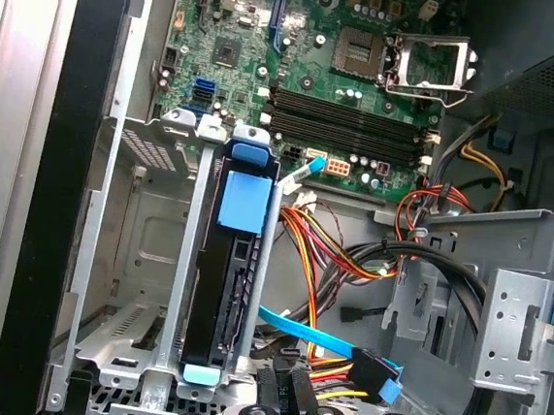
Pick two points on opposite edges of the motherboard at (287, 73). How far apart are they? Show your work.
True size ≈ 23.9 cm
Edges: (166, 48), (441, 106)
Apparent size = √((441 - 166)² + (106 - 48)²) = 281 px
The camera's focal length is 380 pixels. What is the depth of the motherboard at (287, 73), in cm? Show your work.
Depth = focal length × true size / apparent size = 380 × 23.9 / 281 = 32.3 cm
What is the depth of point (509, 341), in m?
0.192
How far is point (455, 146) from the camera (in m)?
0.330
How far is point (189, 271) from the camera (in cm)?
18.4
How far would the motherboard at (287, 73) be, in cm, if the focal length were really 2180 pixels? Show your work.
Depth = focal length × true size / apparent size = 2180 × 23.9 / 281 = 185.4 cm
